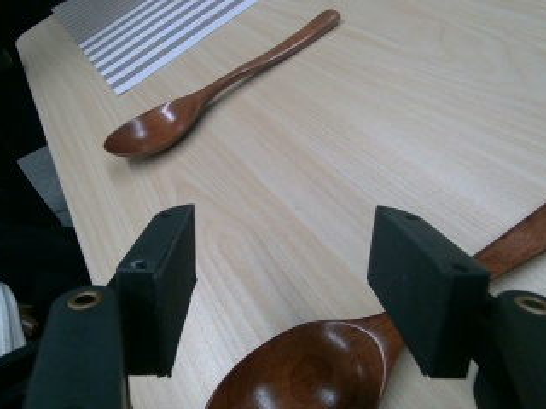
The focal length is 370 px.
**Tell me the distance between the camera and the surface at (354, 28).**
approximately 0.257 meters

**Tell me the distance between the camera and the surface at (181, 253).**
approximately 0.086 meters

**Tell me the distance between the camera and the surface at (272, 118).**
approximately 0.227 meters

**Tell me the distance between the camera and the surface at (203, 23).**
approximately 0.329 meters

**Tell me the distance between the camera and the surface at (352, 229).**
approximately 0.168 meters

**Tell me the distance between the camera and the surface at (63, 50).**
approximately 0.396 meters

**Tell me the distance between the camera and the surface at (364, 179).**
approximately 0.182 meters

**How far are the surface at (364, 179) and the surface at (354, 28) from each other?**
approximately 0.132 meters

